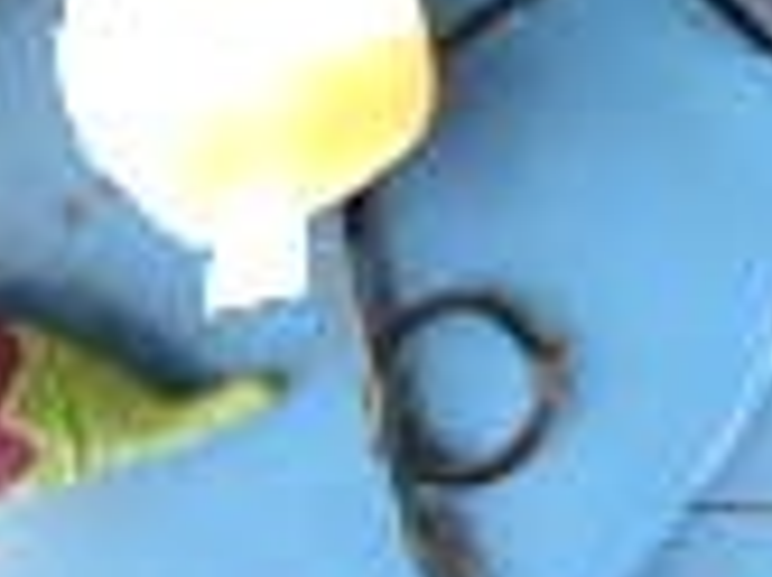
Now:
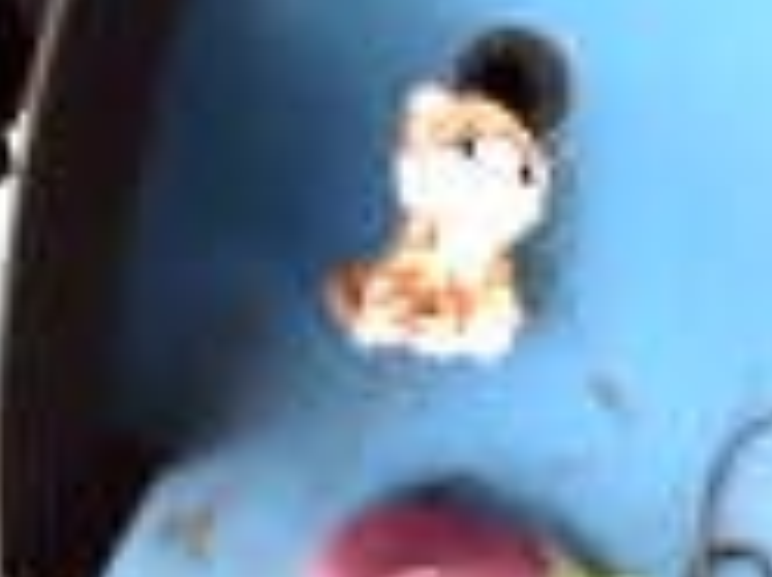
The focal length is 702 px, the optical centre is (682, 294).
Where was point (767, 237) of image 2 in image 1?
out of view
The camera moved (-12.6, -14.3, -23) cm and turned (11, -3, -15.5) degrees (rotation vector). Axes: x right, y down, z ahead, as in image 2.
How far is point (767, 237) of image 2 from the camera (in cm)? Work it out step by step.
Same point in image 1: out of view, so can't triangulate
Estimated depth ≈ 51.6 cm
